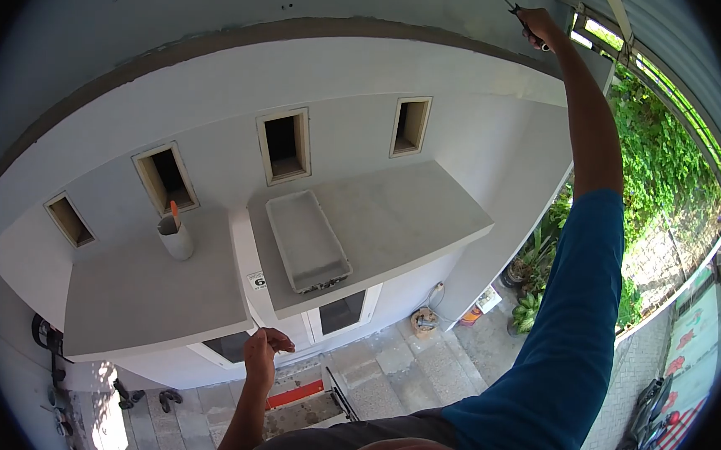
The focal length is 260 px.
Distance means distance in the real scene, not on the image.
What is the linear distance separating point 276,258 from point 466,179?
1011 mm

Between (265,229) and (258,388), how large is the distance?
0.443m

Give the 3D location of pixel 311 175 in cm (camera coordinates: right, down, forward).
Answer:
(-16.5, -16.6, 84.6)

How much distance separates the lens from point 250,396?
1.157 ft

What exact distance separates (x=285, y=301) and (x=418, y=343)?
7.891ft

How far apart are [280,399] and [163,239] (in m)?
0.743

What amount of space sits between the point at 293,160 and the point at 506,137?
1.099 m

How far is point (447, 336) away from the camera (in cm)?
263.8

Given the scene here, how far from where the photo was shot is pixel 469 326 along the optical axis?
2.755 metres

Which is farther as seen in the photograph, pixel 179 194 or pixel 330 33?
pixel 179 194

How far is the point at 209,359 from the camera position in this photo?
155.7cm

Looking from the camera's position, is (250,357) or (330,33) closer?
(250,357)

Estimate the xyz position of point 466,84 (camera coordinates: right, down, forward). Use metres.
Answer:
(0.198, -0.257, 0.392)

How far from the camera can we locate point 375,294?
185.6cm

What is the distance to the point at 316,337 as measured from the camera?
199.5 cm

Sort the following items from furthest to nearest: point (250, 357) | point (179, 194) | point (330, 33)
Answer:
point (179, 194) > point (330, 33) > point (250, 357)

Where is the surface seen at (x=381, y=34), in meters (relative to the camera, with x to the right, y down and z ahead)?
(0.063, -0.534, 0.572)

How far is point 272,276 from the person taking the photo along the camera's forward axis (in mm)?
620

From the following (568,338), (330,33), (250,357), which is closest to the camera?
(568,338)

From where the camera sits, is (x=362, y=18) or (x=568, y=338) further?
(x=362, y=18)

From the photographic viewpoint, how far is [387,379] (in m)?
2.277

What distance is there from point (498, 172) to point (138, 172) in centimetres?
169.0

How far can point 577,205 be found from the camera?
0.724ft
